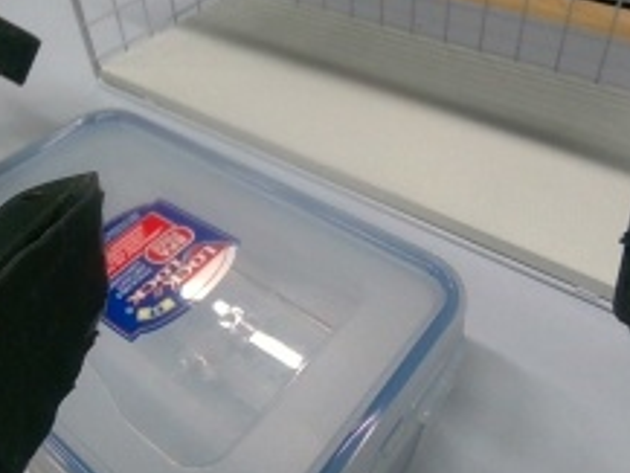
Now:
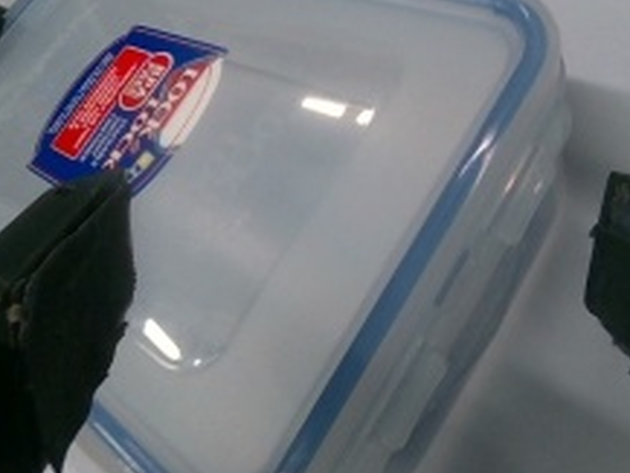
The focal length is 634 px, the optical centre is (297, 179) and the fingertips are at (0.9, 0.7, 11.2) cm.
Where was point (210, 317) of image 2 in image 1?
[215, 433]
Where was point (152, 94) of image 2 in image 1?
[175, 256]
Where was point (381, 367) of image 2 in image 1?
out of view
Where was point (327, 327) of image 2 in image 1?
[298, 460]
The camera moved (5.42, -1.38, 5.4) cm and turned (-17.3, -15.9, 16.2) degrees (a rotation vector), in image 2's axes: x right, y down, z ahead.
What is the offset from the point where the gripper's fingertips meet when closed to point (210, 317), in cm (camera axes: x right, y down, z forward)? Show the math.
Match in image 1: (215, 433)
Lens distortion: small
Corrected for the turn = (215, 433) rotated by (17.3, 15.9, -16.2) degrees = (435, 220)
Parallax in x = 435 - 210 = 225 px
Pixels from centre = 435 - 297 = 138 px
Depth = (focal length * move right - pixels from centre * move ahead) / parallax = (634 * 5.42 - 138 * 5.4) / 225 = (3436.28 - 745.2) / 225 = 2691.08 / 225 = 12.0 cm
Right of the camera = (x - centre x) * depth / focal length = (210 - 297) * 12.0 / 634 = -1.6 cm
Down from the camera = (y - centre y) * depth / focal length = (317 - 179) * 12.0 / 634 = 2.6 cm
Offset = (right, down, depth) - fingertips = (-1.6, 2.6, 12.0) - (0.9, 0.7, 11.2) = (-2.5, 1.9, 0.8) cm
Between the fingers? no
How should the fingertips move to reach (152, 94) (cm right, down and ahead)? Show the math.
Match in image 1: (175, 256)
Lens distortion: small
Corrected for the turn = (175, 256) rotated by (17.3, 15.9, -16.2) degrees = (350, 70)
Parallax in x = 350 - 152 = 198 px
Pixels from centre = 350 - 297 = 53 px
Depth = (focal length * move right - pixels from centre * move ahead) / parallax = (634 * 5.42 - 53 * 5.4) / 198 = (3436.28 - 286.2) / 198 = 3150.08 / 198 = 15.9 cm
Right of the camera = (x - centre x) * depth / focal length = (152 - 297) * 15.9 / 634 = -3.6 cm
Down from the camera = (y - centre y) * depth / focal length = (94 - 179) * 15.9 / 634 = -2.1 cm
Offset = (right, down, depth) - fingertips = (-3.6, -2.1, 15.9) - (0.9, 0.7, 11.2) = (-4.5, -2.8, 4.7) cm
Between the fingers? no
